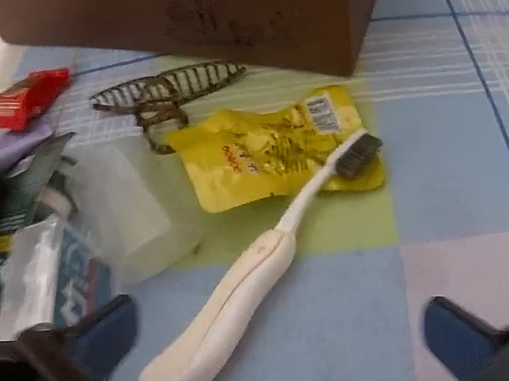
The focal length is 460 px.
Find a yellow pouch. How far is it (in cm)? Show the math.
Position in the image: (269, 146)
Opposite edges: (187, 174), (369, 133)
Size in the image = √((369 − 187)² + (174 − 133)²) = 187 px
Real size ≈ 9.8 cm
Depth = focal length × real size ÷ size in the image = 460 × 9.8 ÷ 187 = 24.1 cm
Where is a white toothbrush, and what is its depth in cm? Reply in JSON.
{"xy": [244, 268], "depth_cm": 21.5}
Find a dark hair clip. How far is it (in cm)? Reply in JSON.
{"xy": [164, 92], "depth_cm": 30.4}
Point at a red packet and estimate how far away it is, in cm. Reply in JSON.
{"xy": [25, 99], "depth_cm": 30.3}
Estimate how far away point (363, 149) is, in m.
0.239
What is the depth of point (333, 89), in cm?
27.3
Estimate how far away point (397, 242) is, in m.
0.228
